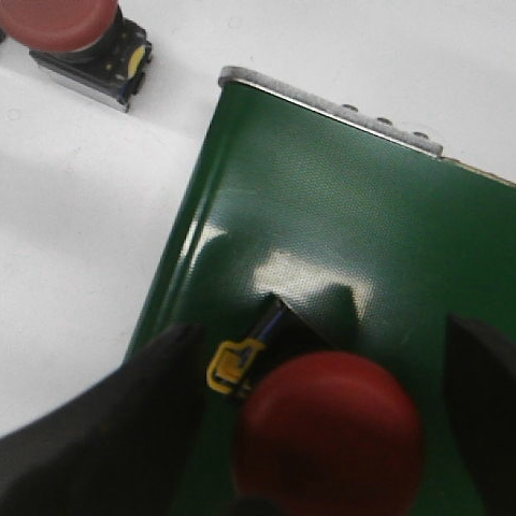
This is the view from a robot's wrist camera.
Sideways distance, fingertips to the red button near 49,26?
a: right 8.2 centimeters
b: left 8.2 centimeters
b
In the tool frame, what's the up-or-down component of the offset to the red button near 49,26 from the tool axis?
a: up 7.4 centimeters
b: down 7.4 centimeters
a
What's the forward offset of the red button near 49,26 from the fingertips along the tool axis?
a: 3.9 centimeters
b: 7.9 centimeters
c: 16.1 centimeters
b
